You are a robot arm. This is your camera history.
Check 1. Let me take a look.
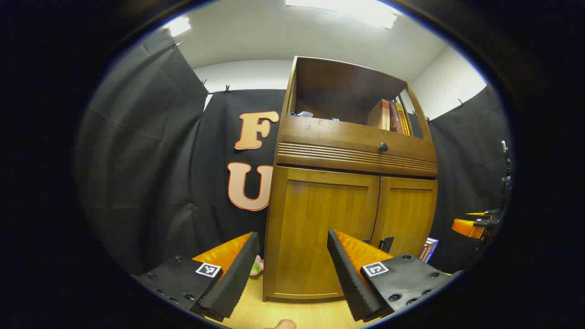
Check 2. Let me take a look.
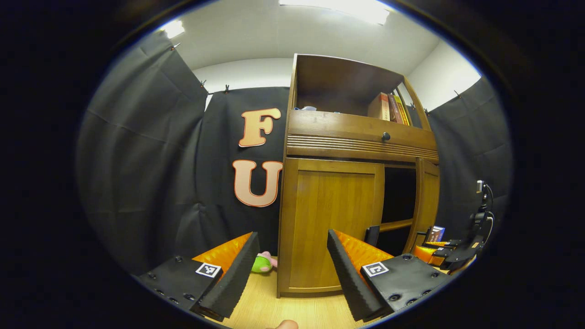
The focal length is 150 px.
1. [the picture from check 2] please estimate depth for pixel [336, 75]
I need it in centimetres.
about 64.5 centimetres
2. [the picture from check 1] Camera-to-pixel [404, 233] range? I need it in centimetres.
about 31.6 centimetres
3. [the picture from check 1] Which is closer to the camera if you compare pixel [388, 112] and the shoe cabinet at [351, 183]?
the shoe cabinet at [351, 183]
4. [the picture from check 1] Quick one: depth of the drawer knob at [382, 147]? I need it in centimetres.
about 34.7 centimetres
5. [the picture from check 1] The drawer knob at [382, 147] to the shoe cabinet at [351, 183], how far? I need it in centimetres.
about 14.7 centimetres
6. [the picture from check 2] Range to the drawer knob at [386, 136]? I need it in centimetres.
about 35.3 centimetres
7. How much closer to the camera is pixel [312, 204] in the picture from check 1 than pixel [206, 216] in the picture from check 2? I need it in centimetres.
44.8 centimetres
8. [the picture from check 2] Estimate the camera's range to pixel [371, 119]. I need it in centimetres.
about 39.2 centimetres
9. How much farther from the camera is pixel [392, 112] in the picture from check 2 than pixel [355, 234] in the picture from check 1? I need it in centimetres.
20.5 centimetres
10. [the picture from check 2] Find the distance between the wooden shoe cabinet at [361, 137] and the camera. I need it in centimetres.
about 38.1 centimetres
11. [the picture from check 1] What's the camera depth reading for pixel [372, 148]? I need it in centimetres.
about 36.8 centimetres
